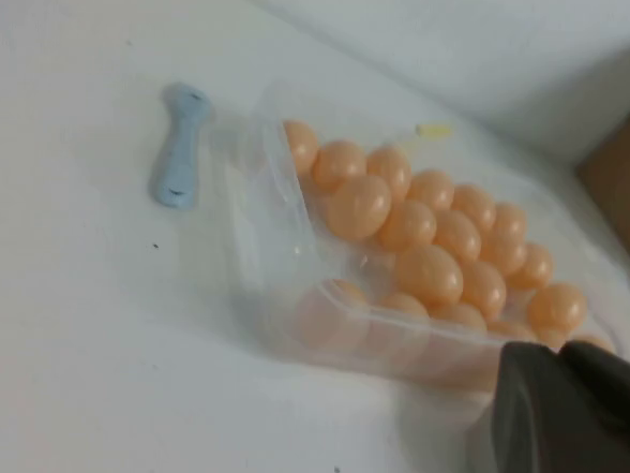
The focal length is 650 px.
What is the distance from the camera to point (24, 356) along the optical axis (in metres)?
0.29

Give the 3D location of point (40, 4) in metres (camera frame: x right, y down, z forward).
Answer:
(-0.205, -0.173, 0.493)

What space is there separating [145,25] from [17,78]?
169 millimetres

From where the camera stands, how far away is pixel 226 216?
1.421 ft

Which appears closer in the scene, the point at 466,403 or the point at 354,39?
the point at 466,403

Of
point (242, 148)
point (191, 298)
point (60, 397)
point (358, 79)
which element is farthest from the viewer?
point (358, 79)

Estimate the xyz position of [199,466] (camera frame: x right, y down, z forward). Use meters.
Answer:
(-0.053, 0.105, 0.296)

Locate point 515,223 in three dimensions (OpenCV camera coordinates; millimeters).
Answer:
(167, -11, 546)

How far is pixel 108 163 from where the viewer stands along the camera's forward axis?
0.41 meters

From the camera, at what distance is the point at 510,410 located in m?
0.11

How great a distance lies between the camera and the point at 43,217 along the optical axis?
0.35 m

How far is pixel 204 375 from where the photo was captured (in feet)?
1.09

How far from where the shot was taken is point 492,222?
1.767 ft

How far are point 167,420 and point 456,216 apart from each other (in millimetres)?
287

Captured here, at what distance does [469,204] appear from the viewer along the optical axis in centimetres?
53.0

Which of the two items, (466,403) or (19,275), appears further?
(466,403)

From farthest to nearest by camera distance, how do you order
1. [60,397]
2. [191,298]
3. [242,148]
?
[242,148] > [191,298] > [60,397]

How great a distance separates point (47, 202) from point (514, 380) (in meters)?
0.31

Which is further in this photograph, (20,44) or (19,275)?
(20,44)

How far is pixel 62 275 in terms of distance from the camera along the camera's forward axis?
333 millimetres

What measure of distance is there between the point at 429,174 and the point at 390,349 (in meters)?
0.19

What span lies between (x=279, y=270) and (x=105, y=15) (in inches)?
11.00

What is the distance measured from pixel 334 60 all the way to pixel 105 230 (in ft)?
1.48
